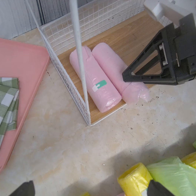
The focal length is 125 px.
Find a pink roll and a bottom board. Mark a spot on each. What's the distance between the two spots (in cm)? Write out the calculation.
Pink roll: at (112, 62), depth ≈ 24.8 cm
Bottom board: at (126, 35), depth ≈ 32.6 cm
Gap across the image ≈ 11.0 cm
Depth gap = 32.6 − 24.8 = 7.8 cm
Total distance = √(gap across the image² + depth gap²) = √(11.0² + 7.8²) = 13.5 cm
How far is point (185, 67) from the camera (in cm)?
16.1
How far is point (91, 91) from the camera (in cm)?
23.6
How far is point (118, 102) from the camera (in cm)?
23.9
